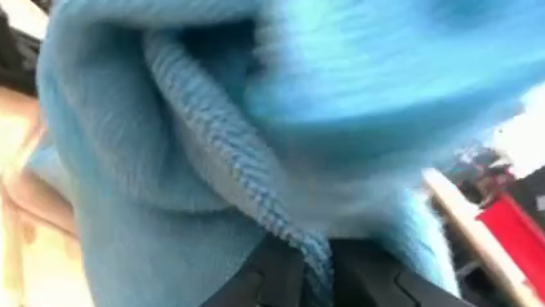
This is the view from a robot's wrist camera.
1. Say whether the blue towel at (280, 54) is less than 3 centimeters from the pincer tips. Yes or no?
No.
